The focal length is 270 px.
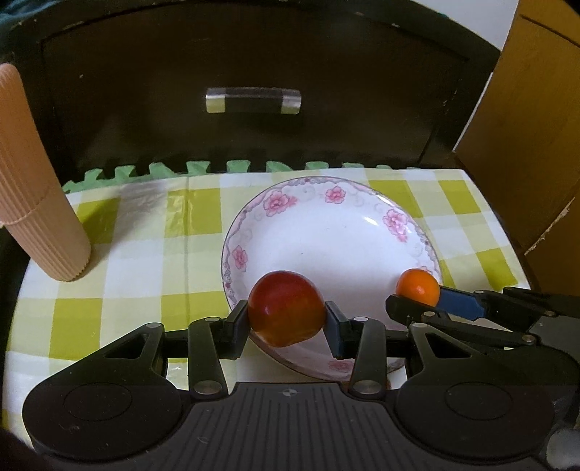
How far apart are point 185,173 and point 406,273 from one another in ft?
0.821

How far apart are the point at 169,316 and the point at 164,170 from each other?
0.169m

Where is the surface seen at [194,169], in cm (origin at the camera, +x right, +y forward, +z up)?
(-10.7, 28.3, 8.5)

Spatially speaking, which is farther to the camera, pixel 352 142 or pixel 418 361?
pixel 352 142

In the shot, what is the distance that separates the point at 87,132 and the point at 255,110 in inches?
7.71

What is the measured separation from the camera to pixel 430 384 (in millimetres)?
56

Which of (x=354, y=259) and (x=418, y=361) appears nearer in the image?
(x=418, y=361)

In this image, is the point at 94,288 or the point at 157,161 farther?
the point at 157,161

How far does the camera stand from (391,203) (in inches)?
9.84

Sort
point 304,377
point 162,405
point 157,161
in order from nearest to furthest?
1. point 162,405
2. point 304,377
3. point 157,161

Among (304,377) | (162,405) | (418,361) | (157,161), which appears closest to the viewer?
(162,405)

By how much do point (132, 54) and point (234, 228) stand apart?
7.73 inches

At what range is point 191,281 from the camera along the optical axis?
0.214m

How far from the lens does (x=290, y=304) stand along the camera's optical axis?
0.420 feet

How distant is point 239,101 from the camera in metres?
0.226

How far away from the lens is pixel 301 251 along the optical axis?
238 millimetres

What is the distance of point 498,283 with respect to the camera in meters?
0.252

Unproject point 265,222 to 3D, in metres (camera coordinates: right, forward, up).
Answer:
(-0.021, 0.235, 0.019)

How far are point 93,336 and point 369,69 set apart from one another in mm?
352

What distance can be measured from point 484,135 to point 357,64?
0.733m

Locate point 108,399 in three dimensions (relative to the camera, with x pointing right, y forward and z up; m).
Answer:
(-0.044, 0.047, -0.038)

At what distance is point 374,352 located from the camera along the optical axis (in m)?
0.078

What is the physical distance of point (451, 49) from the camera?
7.66 inches
